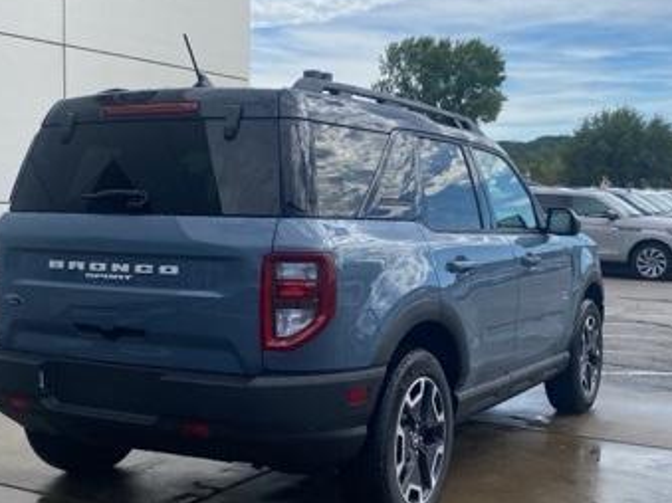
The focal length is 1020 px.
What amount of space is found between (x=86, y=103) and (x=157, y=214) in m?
0.80

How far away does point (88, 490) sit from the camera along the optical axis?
17.8 feet

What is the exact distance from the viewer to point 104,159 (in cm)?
472

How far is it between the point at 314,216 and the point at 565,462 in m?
2.89

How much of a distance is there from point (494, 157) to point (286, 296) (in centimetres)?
273

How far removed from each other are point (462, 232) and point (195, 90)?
1.72 meters

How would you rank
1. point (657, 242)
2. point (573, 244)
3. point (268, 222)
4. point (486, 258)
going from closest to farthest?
point (268, 222) < point (486, 258) < point (573, 244) < point (657, 242)

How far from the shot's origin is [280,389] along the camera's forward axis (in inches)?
162

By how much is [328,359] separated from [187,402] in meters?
0.61

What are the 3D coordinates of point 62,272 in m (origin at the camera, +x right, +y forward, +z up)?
(-1.24, 4.59, -0.09)

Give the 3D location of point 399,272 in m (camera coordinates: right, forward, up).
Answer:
(0.29, 4.62, -0.09)

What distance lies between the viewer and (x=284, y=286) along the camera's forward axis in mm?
4108

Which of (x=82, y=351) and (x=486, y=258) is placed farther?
(x=486, y=258)

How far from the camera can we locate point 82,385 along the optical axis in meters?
4.48

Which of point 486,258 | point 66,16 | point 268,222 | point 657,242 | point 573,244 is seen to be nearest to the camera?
point 268,222

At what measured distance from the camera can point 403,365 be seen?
15.4 feet

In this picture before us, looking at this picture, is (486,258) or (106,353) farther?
(486,258)

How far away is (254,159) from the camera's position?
4356 millimetres

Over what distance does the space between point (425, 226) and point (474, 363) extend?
0.83m

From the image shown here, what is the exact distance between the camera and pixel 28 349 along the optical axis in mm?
4701

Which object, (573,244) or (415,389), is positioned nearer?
(415,389)

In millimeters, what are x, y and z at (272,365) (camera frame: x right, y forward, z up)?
(-260, 4160, -465)

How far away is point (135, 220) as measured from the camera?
444 centimetres
